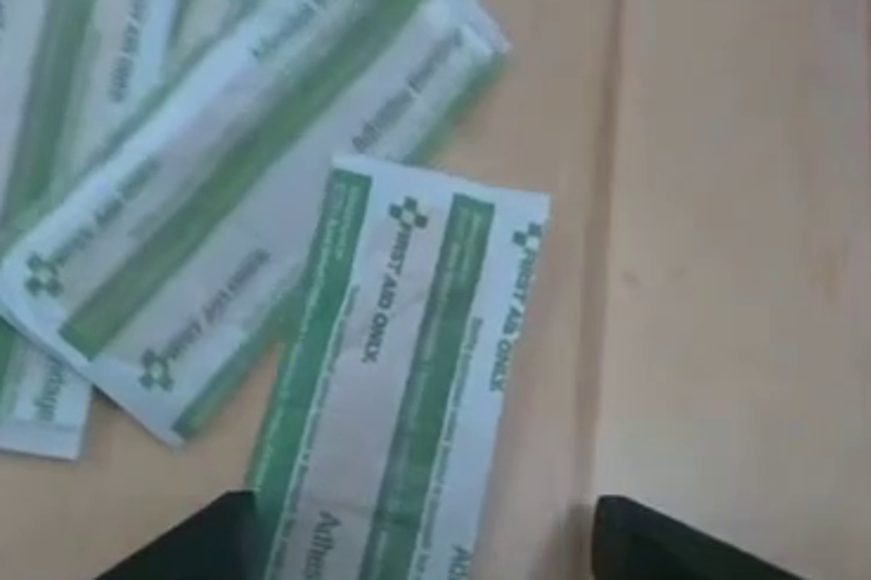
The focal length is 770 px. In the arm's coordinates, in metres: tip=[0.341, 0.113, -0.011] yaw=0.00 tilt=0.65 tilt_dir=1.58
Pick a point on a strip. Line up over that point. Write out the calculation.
Strip: at (386, 460)
Going straight down, the gripper lands at: (428, 525)
Gap right in the picture ≈ -0.006 m
Gap up in the picture ≈ 0.009 m
Picture right, in the arm's axes = (cos(yaw), sin(yaw)) = (cos(0.00), sin(0.00)) = (1.000, 0.000)
Picture up, in the arm's axes = (-sin(yaw), cos(yaw)) = (0.000, 1.000)
Move = gap right · picture right + gap up · picture up = -0.006 · (1.000, 0.000) + 0.009 · (0.000, 1.000) = (-0.006, 0.009) m
Target = tip + move = (0.341, 0.113) + (-0.006, 0.009) = (0.335, 0.122) m
Length of the move = √((-0.006)² + 0.009²) = 0.011 m
Lined up to begin with (within 0.02 m)? 0.011 < 0.02, so yes
